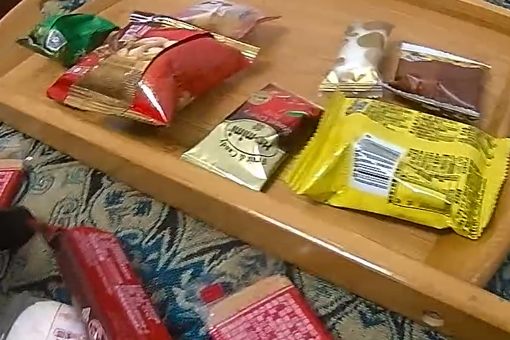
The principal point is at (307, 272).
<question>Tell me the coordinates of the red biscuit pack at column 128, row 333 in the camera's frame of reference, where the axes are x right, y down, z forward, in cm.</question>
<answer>(-5.5, 3.2, 15.5)</answer>
